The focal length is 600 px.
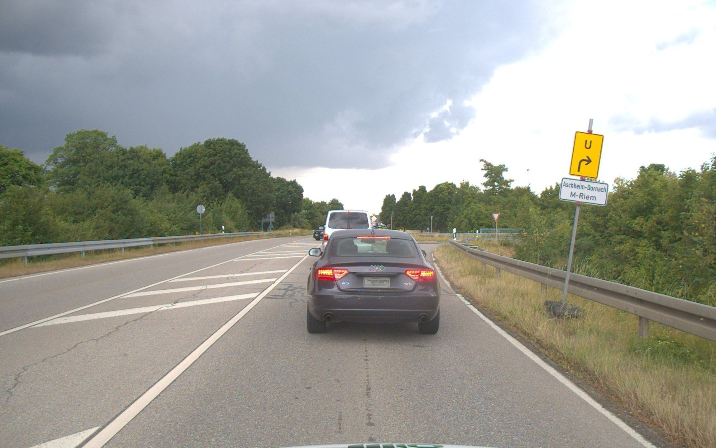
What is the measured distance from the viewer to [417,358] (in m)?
6.96

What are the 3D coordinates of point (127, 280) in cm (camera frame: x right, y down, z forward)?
(-596, 145, 1519)

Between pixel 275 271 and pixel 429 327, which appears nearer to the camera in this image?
pixel 429 327

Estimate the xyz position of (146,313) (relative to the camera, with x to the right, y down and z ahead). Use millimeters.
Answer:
(-3596, 1466, 9968)

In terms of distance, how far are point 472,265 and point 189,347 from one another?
1204 cm

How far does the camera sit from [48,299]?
1168 centimetres

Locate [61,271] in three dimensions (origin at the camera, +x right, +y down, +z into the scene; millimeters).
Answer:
(-9082, 1458, 18084)

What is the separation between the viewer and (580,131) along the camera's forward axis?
878 cm

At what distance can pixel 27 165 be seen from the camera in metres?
59.8

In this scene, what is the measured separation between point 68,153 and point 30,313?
7526 centimetres

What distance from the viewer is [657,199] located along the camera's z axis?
29035 millimetres

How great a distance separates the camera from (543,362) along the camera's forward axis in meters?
6.63

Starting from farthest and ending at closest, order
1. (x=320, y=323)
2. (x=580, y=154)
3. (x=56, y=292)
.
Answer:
(x=56, y=292)
(x=580, y=154)
(x=320, y=323)

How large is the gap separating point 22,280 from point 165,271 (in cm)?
402

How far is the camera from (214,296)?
40.0ft

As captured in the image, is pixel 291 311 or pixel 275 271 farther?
pixel 275 271

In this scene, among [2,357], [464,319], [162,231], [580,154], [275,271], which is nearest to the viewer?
[2,357]

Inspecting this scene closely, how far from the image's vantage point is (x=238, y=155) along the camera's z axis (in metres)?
76.7

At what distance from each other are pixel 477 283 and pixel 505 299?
3.48 meters

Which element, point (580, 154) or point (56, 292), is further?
point (56, 292)

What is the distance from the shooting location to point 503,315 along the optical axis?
32.0ft

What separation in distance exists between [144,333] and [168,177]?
7307 centimetres

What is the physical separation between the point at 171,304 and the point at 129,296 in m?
1.65
